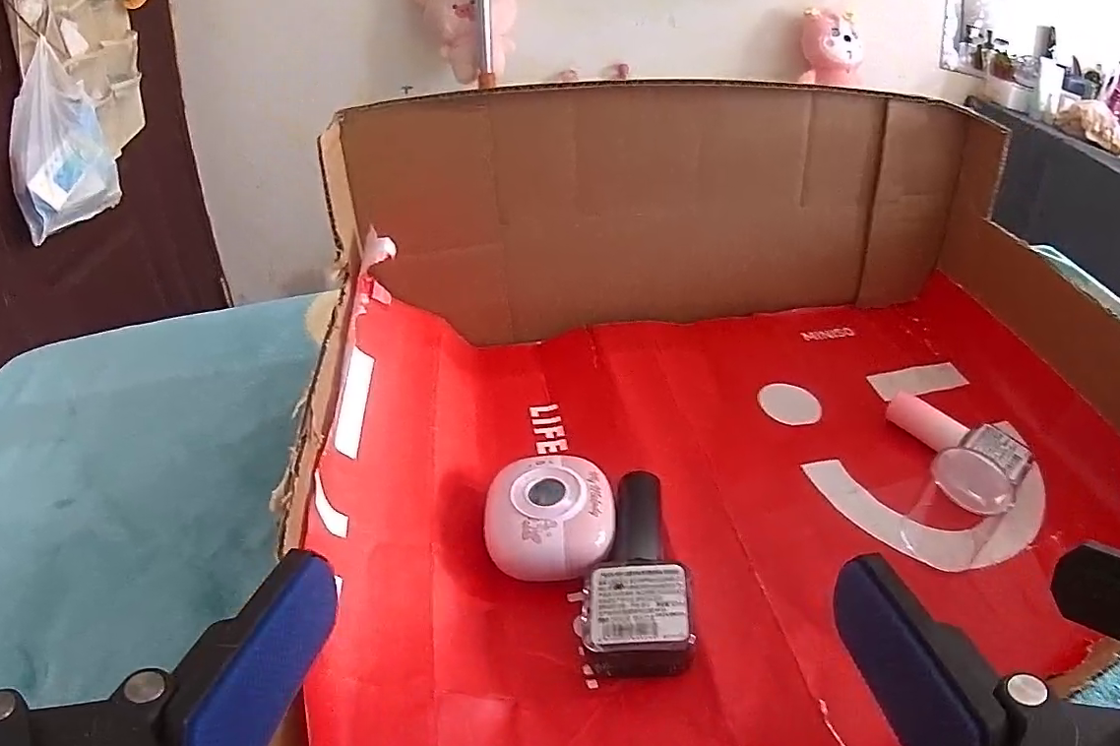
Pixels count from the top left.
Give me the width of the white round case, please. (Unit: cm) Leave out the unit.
4.6

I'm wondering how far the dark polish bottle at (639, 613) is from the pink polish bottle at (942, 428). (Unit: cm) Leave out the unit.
17.4

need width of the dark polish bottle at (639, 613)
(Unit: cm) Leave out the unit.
3.2

